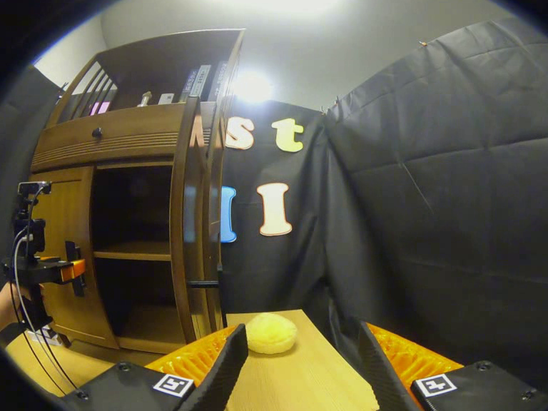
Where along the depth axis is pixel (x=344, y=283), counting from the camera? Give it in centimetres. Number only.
97

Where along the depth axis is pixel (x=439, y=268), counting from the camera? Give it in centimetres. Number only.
52

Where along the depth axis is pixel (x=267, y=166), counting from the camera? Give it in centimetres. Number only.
131

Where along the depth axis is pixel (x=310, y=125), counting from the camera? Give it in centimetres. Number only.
145

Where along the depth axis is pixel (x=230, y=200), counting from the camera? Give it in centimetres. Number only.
121

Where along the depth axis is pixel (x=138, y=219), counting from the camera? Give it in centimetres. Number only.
74

